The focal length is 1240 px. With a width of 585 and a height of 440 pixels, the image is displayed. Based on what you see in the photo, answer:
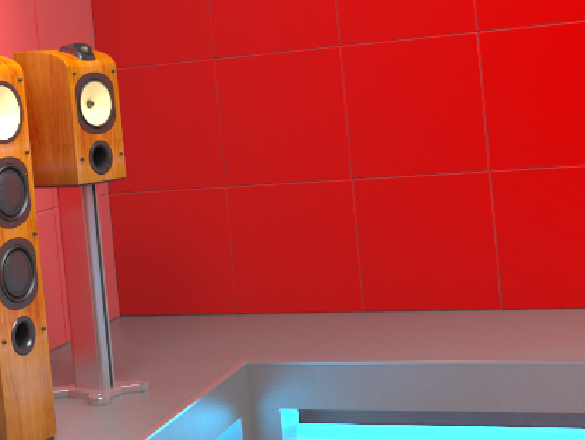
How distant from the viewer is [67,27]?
184 inches

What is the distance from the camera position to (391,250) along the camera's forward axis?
4.69 meters

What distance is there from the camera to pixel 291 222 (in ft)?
15.7

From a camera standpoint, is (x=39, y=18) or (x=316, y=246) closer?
(x=39, y=18)

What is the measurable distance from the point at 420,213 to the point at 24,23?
1602 millimetres

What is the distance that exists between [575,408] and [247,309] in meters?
1.48

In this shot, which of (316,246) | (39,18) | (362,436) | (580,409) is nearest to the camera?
(580,409)

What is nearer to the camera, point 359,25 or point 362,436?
point 362,436

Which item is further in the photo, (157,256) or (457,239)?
(157,256)

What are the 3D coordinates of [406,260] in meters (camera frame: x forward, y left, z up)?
(4.68, -0.42, -0.15)

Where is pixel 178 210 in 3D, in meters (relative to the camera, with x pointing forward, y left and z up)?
(4.90, 0.45, 0.04)

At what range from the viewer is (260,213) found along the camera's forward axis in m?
4.81

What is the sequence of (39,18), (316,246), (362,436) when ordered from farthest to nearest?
1. (316,246)
2. (39,18)
3. (362,436)

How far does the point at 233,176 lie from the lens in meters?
4.82

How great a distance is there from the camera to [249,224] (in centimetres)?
483

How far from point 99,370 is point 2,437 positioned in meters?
0.62

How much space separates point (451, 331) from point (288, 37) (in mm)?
1253

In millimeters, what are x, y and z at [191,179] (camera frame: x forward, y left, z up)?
(4865, 394, 158)

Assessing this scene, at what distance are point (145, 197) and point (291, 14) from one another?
94 centimetres

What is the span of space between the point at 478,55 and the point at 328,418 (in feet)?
4.56

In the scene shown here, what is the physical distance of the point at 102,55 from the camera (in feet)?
12.0

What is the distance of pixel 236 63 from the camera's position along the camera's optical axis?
15.6ft

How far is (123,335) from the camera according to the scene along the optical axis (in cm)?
462
